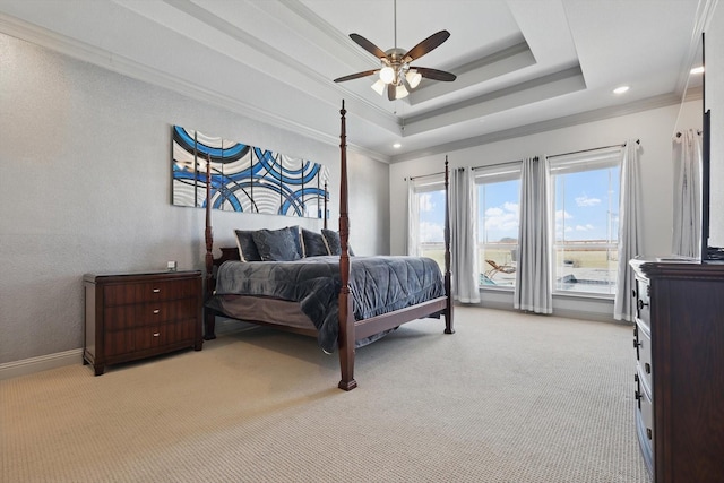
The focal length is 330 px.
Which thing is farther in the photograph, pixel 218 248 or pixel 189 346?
pixel 218 248

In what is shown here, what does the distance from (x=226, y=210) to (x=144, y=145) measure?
104cm

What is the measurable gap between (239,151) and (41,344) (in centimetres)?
261

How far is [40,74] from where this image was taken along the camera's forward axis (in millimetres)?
2686

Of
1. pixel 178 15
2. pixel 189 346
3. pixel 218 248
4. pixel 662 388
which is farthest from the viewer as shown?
pixel 218 248

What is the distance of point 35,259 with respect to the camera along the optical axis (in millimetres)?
2639

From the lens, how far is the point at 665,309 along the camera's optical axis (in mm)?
1177

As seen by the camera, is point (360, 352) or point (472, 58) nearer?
point (360, 352)

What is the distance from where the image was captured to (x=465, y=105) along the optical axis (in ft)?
15.2

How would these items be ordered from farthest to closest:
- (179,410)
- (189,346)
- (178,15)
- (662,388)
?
(189,346) → (178,15) → (179,410) → (662,388)

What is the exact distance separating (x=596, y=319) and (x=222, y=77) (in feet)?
17.4

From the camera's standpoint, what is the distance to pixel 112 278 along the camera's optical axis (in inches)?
103

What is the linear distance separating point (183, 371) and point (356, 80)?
3548 millimetres

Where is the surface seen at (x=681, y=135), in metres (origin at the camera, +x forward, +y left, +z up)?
(3.40, -3.28, 1.09)

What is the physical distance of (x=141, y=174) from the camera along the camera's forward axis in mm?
3258

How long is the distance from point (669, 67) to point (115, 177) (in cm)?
544

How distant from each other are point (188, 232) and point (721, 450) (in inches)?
160

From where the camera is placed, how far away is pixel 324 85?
3.92 m

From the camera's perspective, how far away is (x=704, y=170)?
162cm

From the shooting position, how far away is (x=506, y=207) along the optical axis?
5.18 meters

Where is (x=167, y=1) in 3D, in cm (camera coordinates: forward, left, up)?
(246, 144, 178)

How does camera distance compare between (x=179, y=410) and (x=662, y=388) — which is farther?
(x=179, y=410)

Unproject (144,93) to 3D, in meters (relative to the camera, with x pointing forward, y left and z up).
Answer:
(3.26, 2.14, 1.46)
